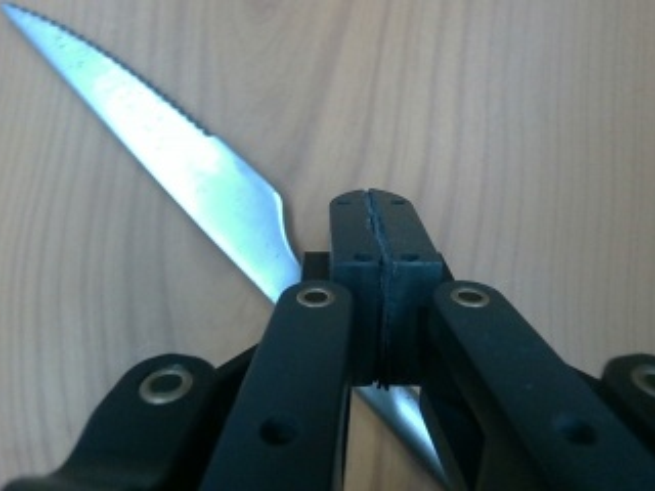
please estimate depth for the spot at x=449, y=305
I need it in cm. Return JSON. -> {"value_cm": 7.2}
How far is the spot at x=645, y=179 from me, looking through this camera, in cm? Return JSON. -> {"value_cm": 12.5}
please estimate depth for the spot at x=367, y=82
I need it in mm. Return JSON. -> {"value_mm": 130}
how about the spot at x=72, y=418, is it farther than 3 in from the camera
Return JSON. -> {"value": true}
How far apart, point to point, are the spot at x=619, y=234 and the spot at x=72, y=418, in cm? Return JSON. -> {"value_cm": 16.1}
